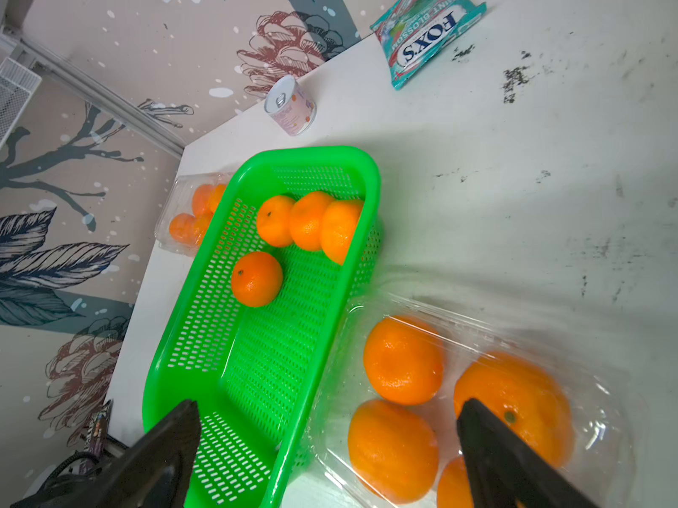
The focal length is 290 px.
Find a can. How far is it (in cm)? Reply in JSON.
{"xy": [290, 106], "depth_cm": 49.6}
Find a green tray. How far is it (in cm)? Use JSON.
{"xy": [239, 358], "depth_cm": 43.7}
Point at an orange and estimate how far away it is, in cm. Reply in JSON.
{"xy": [391, 438], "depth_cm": 22.2}
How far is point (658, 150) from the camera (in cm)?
23.8
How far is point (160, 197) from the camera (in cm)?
85.2
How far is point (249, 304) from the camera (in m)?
0.404
